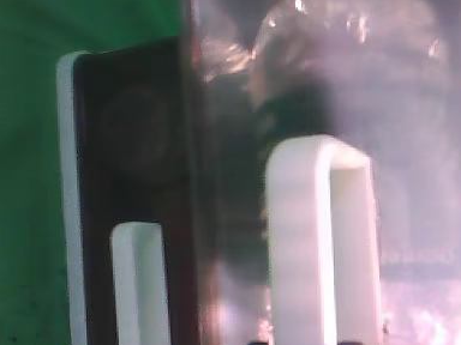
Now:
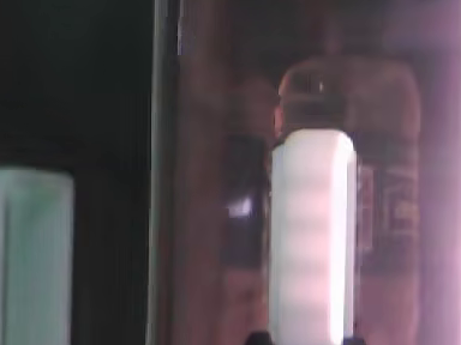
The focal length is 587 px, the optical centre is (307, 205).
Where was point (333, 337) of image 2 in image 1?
moved
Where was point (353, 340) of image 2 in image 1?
on the gripper
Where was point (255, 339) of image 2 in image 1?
on the gripper
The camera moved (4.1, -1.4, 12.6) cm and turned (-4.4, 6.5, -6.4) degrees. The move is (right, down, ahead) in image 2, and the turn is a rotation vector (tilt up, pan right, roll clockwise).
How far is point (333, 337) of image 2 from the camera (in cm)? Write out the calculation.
Match in image 1: it moved, so can't triangulate
Depth ≈ 10.5 cm
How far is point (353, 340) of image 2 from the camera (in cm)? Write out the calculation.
Match in image 1: it moves with the camera, so can't triangulate
Depth ≈ 11.3 cm
